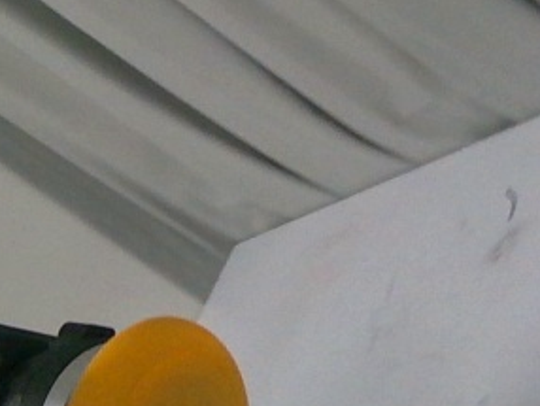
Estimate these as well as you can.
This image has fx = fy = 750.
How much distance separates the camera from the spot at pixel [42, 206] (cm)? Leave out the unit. 92.0
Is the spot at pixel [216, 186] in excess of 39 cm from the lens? yes
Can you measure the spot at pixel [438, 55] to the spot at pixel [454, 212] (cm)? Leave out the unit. 13.8
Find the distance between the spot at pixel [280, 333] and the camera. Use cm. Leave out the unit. 77.6
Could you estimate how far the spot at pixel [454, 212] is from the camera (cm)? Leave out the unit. 64.3
